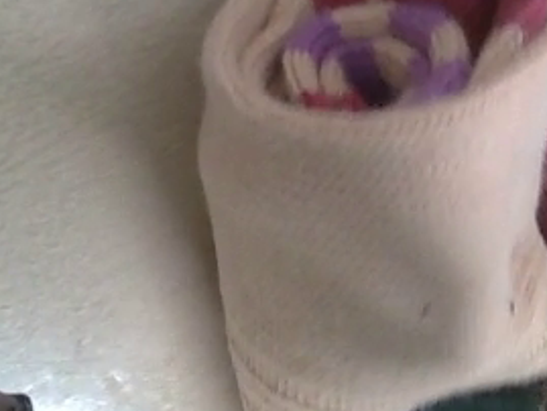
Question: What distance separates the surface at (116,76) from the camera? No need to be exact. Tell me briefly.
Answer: Depth: 12 centimetres.

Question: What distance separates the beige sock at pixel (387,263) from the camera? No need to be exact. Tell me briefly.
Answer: Depth: 10 centimetres.

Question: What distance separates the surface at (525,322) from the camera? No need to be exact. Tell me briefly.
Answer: Depth: 12 centimetres.

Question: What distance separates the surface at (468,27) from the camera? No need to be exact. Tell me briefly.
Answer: Depth: 11 centimetres.

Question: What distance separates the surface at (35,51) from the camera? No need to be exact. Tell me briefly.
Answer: Depth: 11 centimetres.

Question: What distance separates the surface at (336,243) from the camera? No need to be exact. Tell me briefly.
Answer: Depth: 10 centimetres.

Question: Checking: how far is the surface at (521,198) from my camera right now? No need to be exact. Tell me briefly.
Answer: Around 11 centimetres.

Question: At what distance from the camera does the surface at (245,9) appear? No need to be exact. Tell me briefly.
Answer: About 11 centimetres from the camera.

